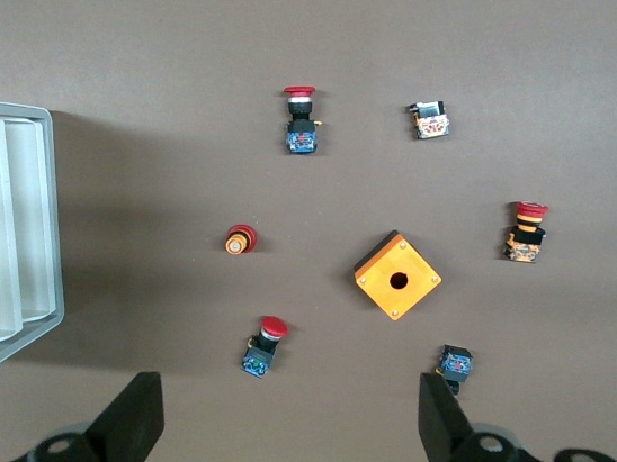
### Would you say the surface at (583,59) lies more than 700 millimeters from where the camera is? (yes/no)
No.

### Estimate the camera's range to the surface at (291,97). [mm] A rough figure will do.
518

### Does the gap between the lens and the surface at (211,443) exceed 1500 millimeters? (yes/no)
No.

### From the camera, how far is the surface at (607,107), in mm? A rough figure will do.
526

